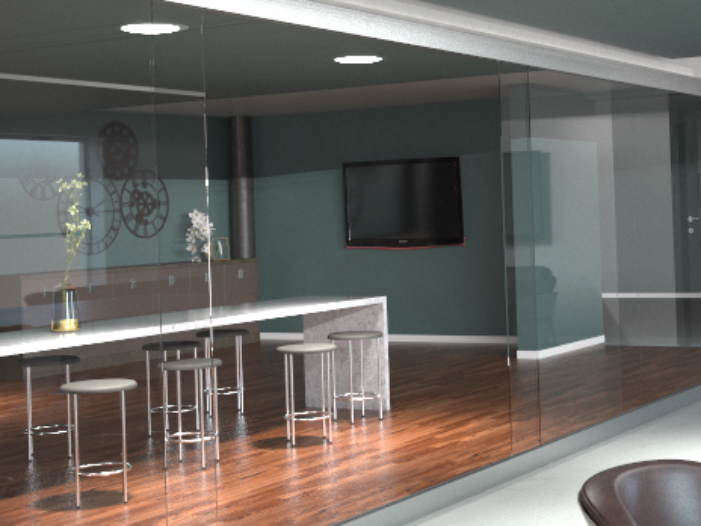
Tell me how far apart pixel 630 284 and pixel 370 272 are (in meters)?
5.81

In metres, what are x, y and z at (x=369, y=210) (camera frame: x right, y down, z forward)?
(0.18, -0.50, 12.75)

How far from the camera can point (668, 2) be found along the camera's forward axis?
5.34 metres

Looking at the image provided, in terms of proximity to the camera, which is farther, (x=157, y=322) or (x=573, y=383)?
(x=573, y=383)

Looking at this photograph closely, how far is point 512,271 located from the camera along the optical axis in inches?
240

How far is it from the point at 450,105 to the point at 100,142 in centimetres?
857

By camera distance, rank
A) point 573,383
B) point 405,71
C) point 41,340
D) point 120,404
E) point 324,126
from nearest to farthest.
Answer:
point 41,340 < point 120,404 < point 573,383 < point 405,71 < point 324,126

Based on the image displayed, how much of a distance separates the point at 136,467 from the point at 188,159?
3.13 ft

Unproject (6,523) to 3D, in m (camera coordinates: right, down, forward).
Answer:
(-0.89, 0.68, 3.68)

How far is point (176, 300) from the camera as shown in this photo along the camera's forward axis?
13.9 feet

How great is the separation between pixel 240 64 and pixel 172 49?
3059 millimetres

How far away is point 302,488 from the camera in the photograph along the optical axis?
6060mm

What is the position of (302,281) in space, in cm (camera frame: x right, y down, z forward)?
(-46, 18, 1333)

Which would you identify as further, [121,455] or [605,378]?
[605,378]

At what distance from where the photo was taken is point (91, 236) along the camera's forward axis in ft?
12.9

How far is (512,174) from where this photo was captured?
611cm

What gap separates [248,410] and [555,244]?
290cm

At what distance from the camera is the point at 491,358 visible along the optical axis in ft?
35.7

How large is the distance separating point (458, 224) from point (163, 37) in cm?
818

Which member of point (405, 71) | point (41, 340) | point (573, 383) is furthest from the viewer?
point (405, 71)

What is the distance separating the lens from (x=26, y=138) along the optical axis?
3.73 m

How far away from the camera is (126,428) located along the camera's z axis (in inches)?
159

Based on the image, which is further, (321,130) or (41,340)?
(321,130)
